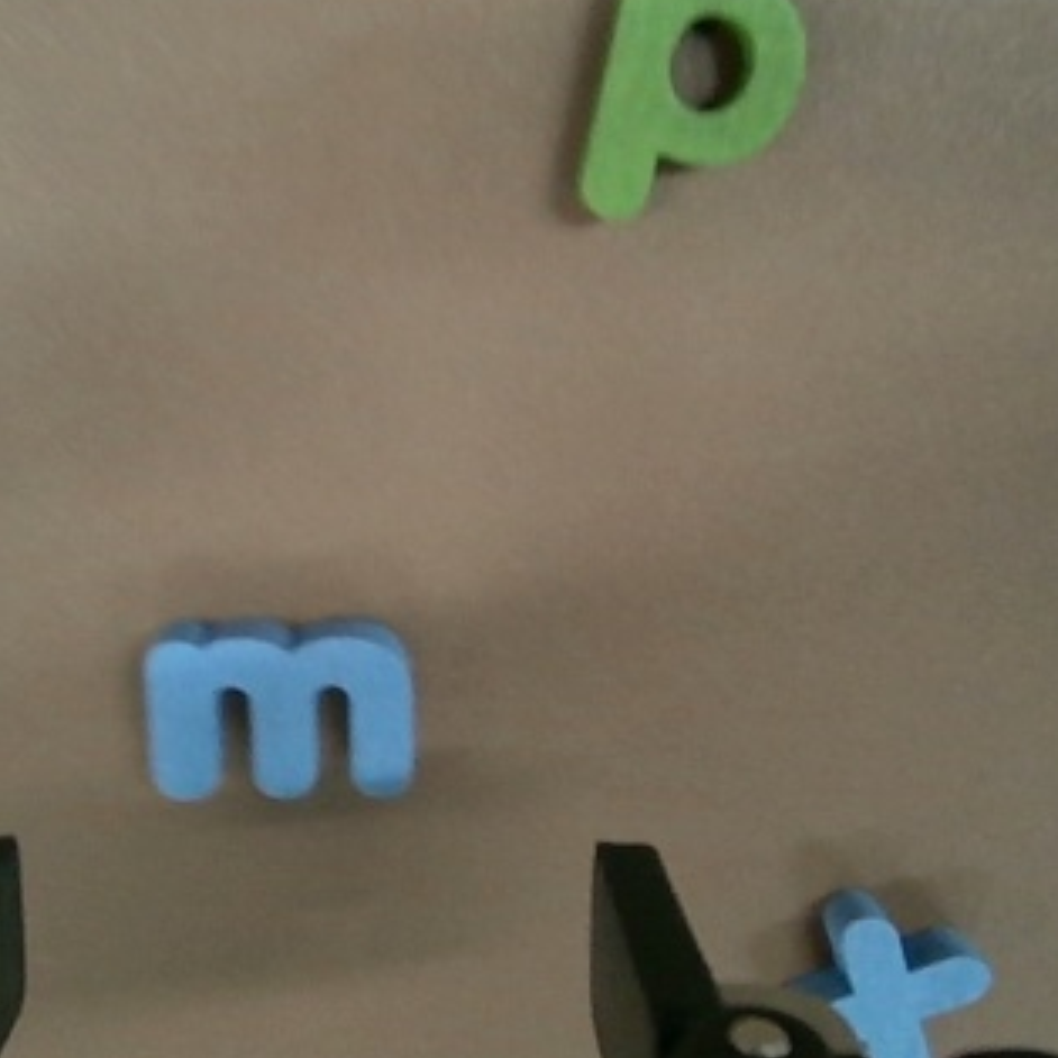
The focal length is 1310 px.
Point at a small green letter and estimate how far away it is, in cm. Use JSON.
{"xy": [648, 122], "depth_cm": 16.3}
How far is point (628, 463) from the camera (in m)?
0.180
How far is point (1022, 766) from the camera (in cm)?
19.1
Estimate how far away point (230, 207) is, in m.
0.172
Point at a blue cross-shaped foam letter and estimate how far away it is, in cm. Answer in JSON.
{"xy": [894, 982], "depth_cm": 19.1}
